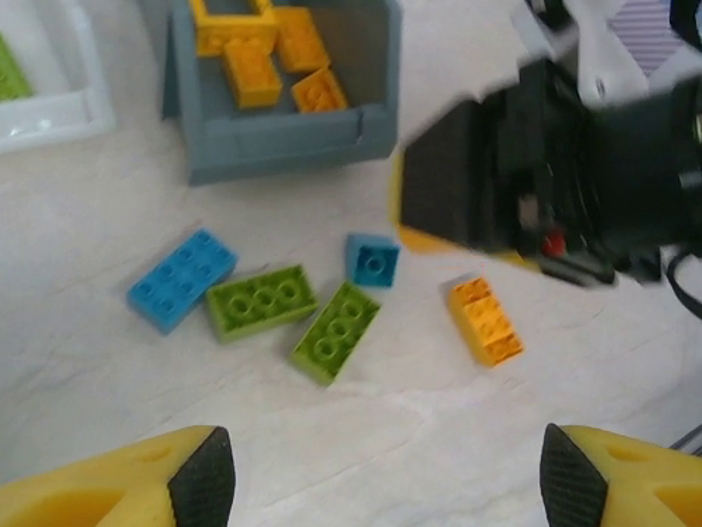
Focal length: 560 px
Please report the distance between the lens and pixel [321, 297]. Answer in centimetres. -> Around 38.7 centimetres.
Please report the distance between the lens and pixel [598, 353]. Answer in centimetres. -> Around 44.0 centimetres.
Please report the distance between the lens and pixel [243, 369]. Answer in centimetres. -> Around 34.9 centimetres.
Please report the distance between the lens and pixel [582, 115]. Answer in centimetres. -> Around 19.2 centimetres.
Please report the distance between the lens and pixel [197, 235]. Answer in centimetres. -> Around 35.4 centimetres.
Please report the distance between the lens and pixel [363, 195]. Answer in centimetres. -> Around 43.7 centimetres.
